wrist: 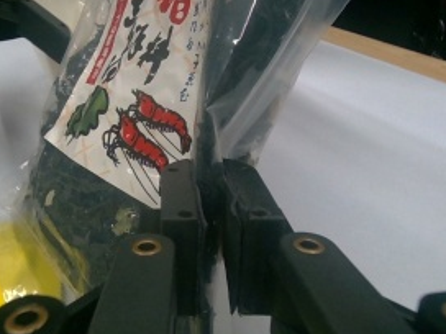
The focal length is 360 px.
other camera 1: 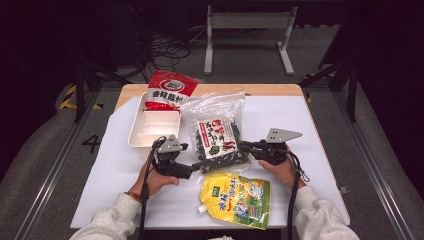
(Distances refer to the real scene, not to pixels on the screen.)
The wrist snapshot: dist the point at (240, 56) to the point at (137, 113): 48 mm
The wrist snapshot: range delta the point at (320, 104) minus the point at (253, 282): 230 mm
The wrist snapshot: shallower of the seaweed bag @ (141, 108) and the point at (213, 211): The point at (213, 211)
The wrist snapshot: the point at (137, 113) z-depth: 128 mm
